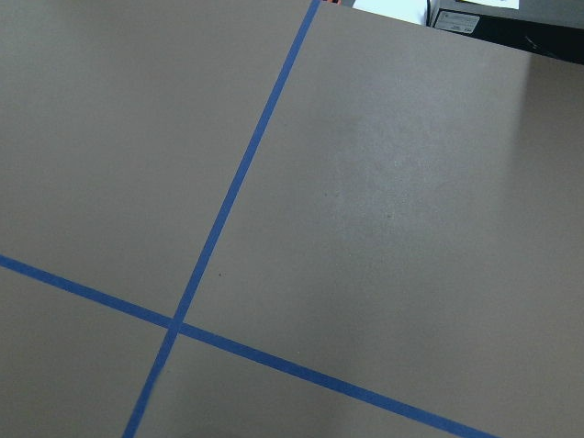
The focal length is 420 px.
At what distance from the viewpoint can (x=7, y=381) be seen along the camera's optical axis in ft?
1.242

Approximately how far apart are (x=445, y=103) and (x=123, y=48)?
14.56 inches

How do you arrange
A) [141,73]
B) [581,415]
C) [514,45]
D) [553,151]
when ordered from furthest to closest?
1. [514,45]
2. [141,73]
3. [553,151]
4. [581,415]

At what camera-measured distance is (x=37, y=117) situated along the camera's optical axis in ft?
1.521

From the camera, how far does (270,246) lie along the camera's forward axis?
1.353 ft

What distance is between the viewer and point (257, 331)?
1.272 feet

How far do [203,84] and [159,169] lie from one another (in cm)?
11.0

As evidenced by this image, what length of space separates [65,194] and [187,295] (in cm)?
16.9

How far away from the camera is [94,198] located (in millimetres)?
432

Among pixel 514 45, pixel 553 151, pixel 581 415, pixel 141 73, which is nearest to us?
pixel 581 415

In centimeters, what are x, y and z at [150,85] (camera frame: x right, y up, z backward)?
(-15.8, 14.9, -47.2)

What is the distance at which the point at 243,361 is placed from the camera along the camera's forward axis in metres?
0.380

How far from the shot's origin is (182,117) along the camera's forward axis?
459 mm

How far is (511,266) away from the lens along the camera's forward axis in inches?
15.79

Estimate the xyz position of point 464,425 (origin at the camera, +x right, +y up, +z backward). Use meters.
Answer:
(0.146, -0.176, -0.359)

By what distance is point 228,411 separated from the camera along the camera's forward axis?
367 mm

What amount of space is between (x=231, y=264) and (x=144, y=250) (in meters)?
0.087

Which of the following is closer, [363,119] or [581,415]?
[581,415]

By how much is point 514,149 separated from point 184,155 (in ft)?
1.130

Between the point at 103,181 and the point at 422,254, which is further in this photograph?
the point at 103,181

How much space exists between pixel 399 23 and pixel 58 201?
424 millimetres

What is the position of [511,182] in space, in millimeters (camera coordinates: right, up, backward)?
(222, 37, -427)

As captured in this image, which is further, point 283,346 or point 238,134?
point 238,134
